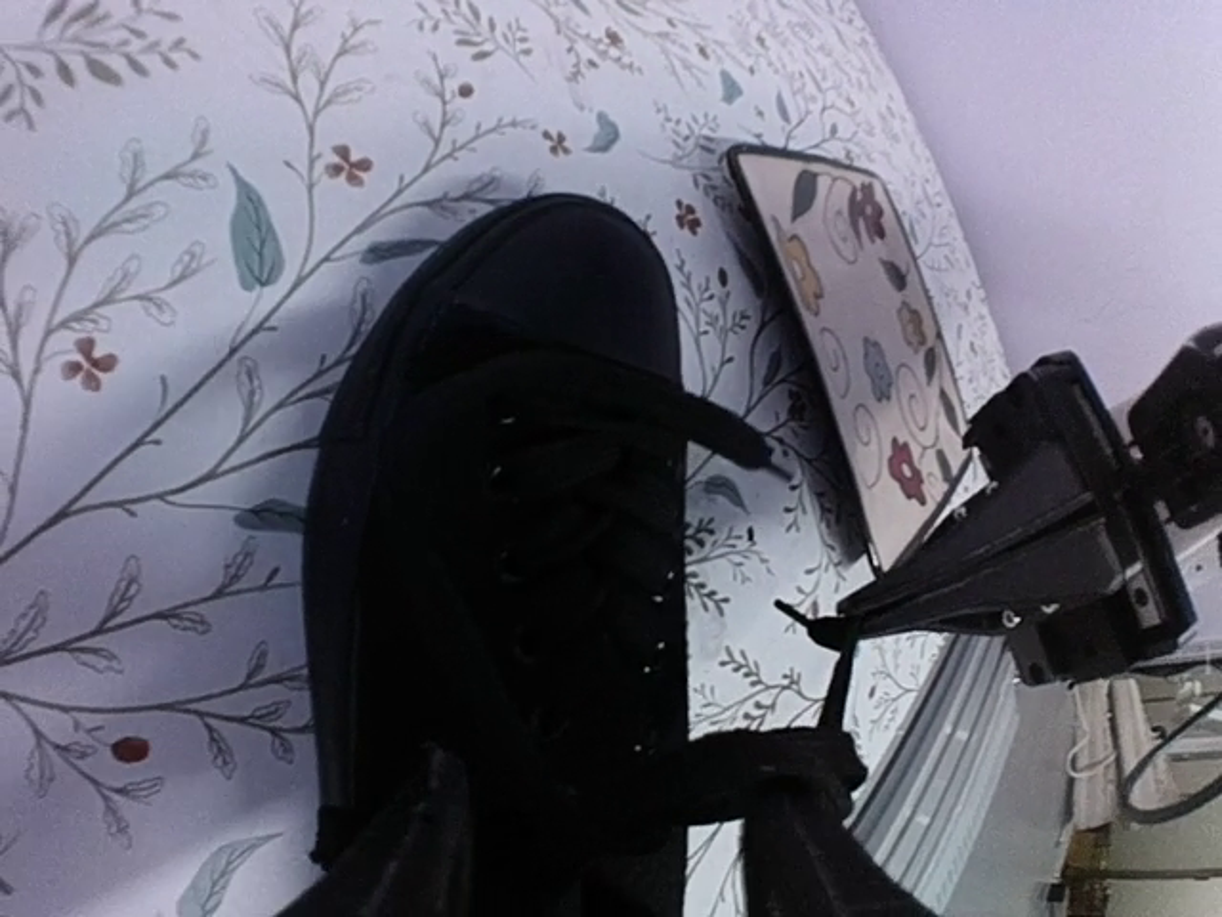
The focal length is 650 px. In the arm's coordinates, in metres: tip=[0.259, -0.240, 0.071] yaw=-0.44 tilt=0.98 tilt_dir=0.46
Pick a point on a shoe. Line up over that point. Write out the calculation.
Shoe: at (493, 572)
Spot straight below the gripper: (528, 758)
Offset right in the picture ≈ -0.003 m
Offset up in the picture ≈ 0.035 m
Picture right, in the arm's axes = (cos(yaw), sin(yaw)) = (cos(-0.44), sin(-0.44)) = (0.905, -0.426)
Picture up, in the arm's axes = (-sin(yaw), cos(yaw)) = (0.426, 0.905)
Move = offset right × picture right + offset up × picture up = -0.003 × (0.905, -0.426) + 0.035 × (0.426, 0.905) = (0.012, 0.033) m
Goal = tip + move = (0.259, -0.240) + (0.012, 0.033) = (0.271, -0.207) m
Length of the move = √(0.012² + 0.033²) = 0.035 m
Lined up already (within 0.02 m)? 0.035 ≥ 0.02, so no
